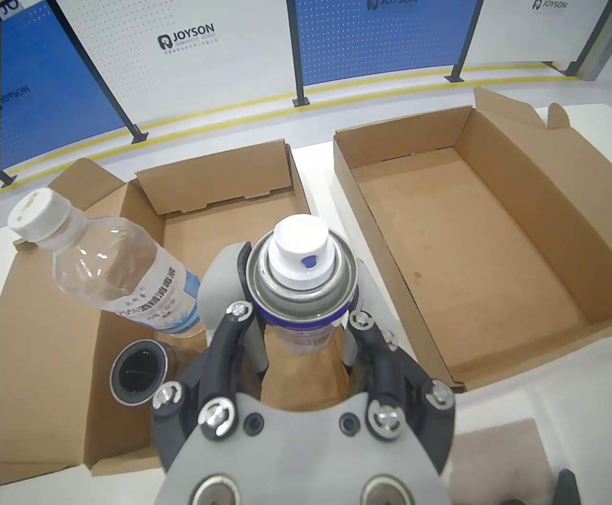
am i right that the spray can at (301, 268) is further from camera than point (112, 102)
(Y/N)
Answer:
N
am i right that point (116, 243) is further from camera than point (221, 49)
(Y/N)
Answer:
N
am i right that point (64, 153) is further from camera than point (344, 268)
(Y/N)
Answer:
Y
